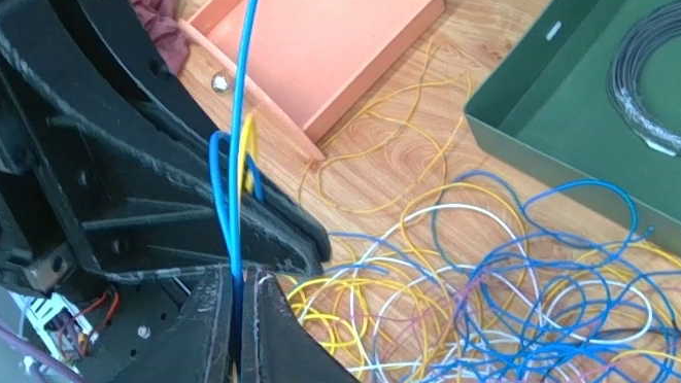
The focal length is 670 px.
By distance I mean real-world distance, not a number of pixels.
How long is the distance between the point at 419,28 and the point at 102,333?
376mm

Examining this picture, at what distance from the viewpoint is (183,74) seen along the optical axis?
0.65 m

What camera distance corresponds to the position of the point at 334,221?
0.54 metres

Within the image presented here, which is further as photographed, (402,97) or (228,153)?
(402,97)

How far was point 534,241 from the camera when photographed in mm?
481

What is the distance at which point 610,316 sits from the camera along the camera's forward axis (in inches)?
17.65

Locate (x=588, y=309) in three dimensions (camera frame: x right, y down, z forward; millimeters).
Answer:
(156, 76, 453)

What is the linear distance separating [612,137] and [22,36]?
0.42 meters

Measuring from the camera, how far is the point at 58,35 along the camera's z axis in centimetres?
18.7

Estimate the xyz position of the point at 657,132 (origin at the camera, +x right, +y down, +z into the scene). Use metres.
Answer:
(0.204, -0.038, 0.472)

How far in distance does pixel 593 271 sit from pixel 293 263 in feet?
1.01

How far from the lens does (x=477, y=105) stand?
47.5 cm

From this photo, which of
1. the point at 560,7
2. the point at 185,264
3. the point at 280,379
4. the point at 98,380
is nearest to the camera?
the point at 280,379

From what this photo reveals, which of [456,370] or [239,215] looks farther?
[456,370]

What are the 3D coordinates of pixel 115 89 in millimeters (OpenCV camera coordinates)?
(-72, -33, 205)

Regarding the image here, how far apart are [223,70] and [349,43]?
0.412ft

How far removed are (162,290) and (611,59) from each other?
392 mm

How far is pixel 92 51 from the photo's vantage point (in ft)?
0.66

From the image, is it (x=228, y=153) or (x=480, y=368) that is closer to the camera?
(x=228, y=153)

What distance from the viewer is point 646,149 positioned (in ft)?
1.58

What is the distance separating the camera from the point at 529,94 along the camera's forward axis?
20.47 inches

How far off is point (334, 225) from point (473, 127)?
0.13 metres

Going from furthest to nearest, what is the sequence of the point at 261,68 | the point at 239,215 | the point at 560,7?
the point at 261,68
the point at 560,7
the point at 239,215
